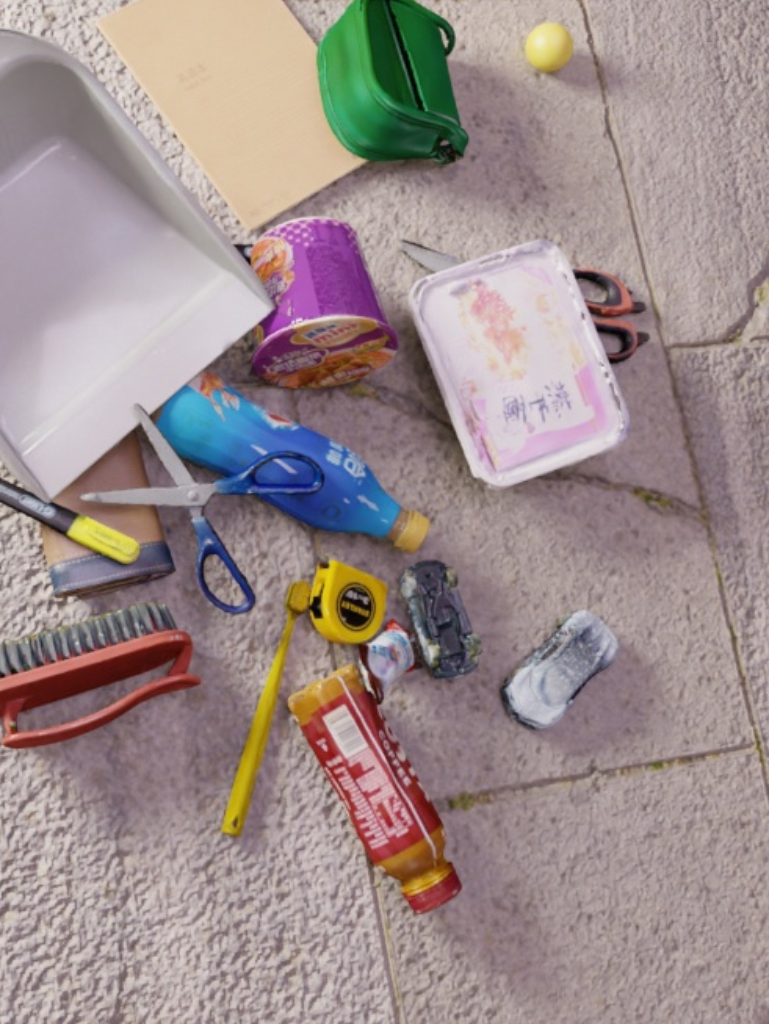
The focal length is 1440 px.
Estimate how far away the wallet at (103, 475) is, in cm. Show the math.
Edges: (128, 433), (166, 576)
Physical size parallel to the image plane ≈ 10.6 cm
Size in pixels = √((166 − 128)² + (576 − 433)²) = 148 px
Depth = focal length × physical size / size in pixels = 1440 × 10.6 / 148 = 103.1 cm
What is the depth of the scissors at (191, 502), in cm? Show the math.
Edges: (81, 497), (253, 595)
Physical size parallel to the image plane ≈ 14.0 cm
Size in pixels = √((253 − 81)² + (595 − 497)²) = 198 px
Depth = focal length × physical size / size in pixels = 1440 × 14.0 / 198 = 101.8 cm
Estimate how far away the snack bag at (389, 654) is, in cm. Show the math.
Edges: (410, 633), (366, 680)
Physical size parallel to the image plane ≈ 4.6 cm
Size in pixels = √((410 − 366)² + (680 − 633)²) = 64 px
Depth = focal length × physical size / size in pixels = 1440 × 4.6 / 64 = 103.5 cm
